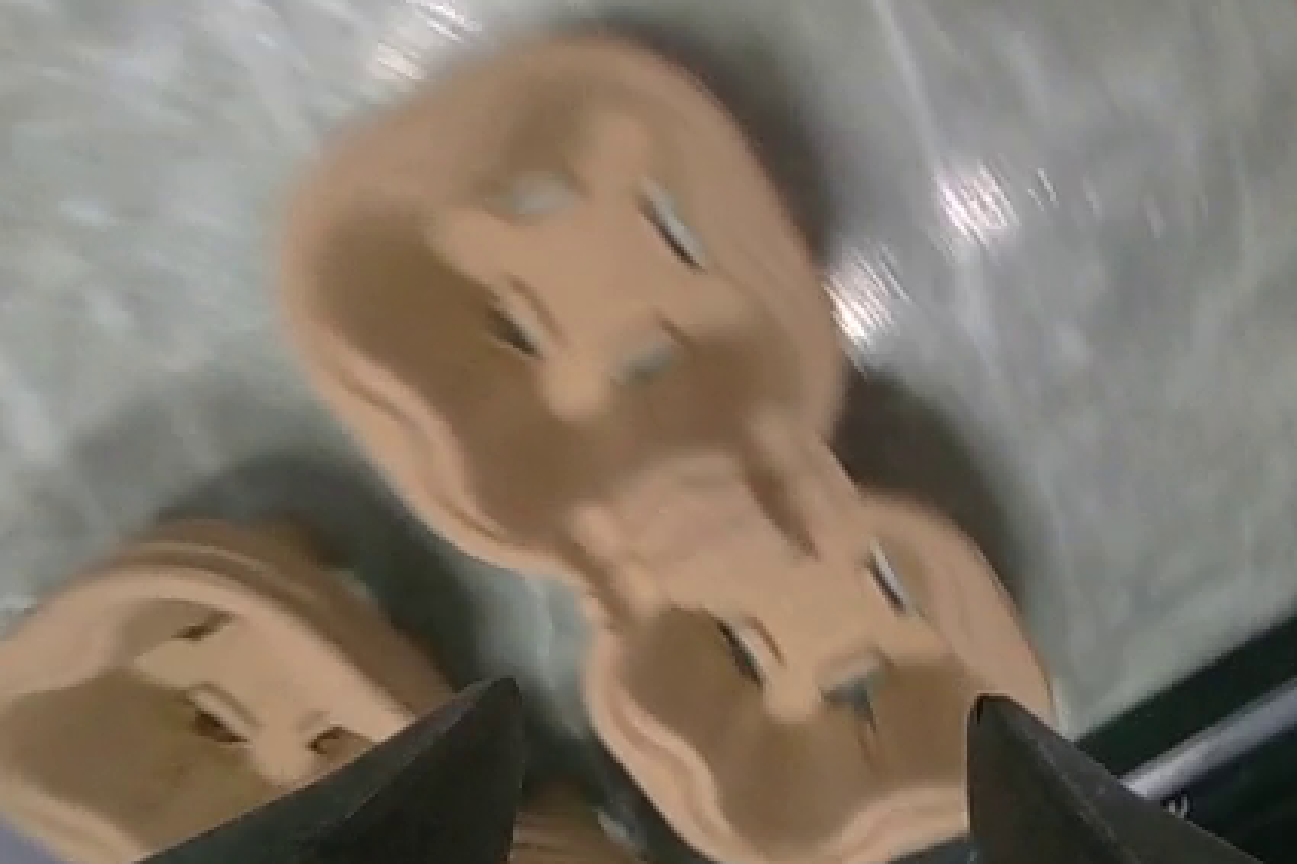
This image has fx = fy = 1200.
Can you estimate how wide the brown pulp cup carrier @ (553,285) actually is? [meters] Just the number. 0.103
